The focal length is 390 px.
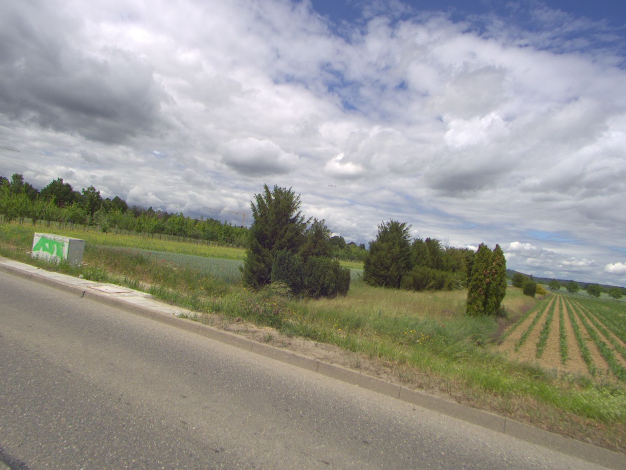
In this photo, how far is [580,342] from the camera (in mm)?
19095

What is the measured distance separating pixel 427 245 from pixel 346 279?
23.7m

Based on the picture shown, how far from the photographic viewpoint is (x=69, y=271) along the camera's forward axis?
901cm

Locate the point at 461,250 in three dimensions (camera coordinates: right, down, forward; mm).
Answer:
(21423, 2139, 57193)

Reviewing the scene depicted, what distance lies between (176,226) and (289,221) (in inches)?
2465

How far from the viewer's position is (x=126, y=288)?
8061 millimetres

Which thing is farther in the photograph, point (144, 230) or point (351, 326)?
point (144, 230)

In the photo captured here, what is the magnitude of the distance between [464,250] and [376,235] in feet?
95.0

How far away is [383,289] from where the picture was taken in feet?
88.7

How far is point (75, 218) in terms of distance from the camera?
5875 cm

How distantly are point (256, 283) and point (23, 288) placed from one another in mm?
11745

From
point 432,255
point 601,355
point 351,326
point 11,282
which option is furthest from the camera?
point 432,255

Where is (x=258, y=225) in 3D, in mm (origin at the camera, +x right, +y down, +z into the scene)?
(-2685, -456, 18865)

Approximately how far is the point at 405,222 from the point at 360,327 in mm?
21853

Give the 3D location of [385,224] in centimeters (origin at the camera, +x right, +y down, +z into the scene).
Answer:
(612, -86, 3326)

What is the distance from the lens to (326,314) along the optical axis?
1385 cm

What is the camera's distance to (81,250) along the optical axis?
11524mm

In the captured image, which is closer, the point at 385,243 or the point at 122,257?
the point at 122,257

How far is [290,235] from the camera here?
60.9 feet

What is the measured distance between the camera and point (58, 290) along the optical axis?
7.39 meters

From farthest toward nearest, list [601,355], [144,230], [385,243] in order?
[144,230] > [385,243] > [601,355]

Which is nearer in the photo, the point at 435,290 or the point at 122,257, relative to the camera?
the point at 122,257

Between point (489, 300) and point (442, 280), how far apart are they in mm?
18599
